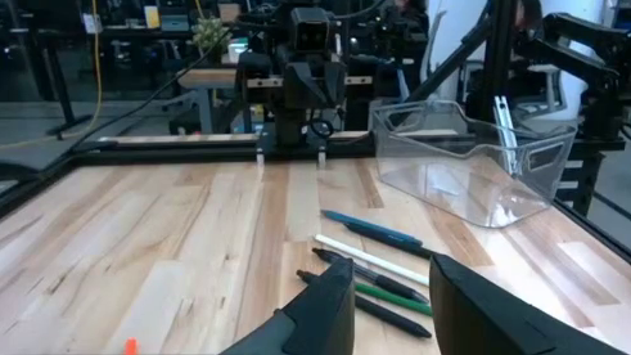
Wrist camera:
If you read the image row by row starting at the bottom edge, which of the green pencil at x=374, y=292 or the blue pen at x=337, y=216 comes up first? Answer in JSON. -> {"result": "the green pencil"}
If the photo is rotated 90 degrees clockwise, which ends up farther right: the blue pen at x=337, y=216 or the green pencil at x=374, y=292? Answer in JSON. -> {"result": "the blue pen"}
